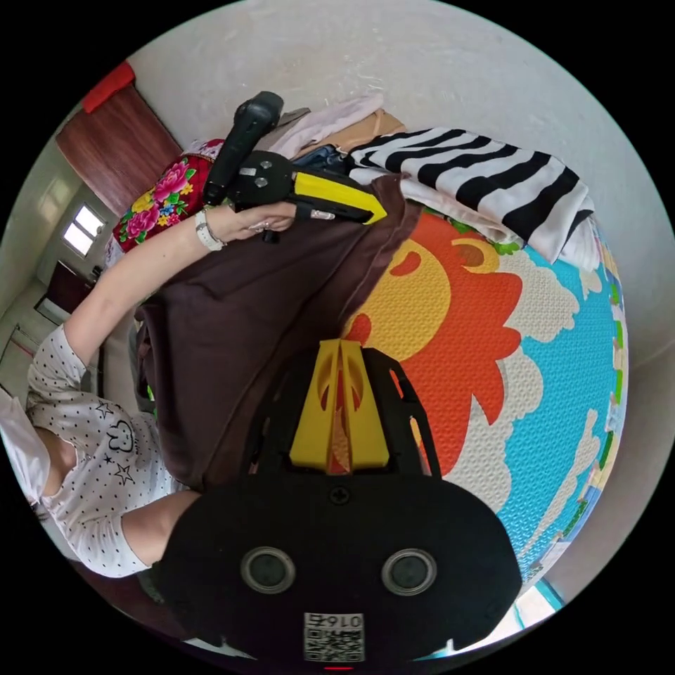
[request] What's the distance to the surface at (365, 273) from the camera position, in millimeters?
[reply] 329 millimeters.
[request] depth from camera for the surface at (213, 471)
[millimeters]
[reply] 282 millimeters.
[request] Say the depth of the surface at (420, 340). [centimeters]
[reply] 25.8 centimeters.
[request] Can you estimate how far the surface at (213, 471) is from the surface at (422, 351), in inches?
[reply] 16.3 inches.
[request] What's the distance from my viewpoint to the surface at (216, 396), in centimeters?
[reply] 33.1 centimeters.
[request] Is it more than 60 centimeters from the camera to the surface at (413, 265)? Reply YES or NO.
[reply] NO.
